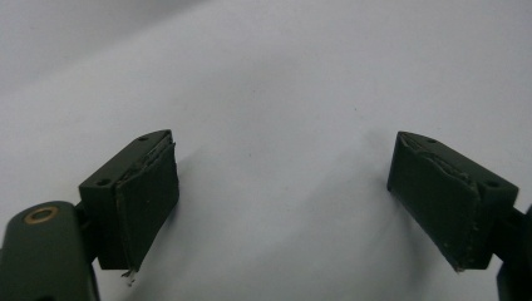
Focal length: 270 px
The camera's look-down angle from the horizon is 65°.
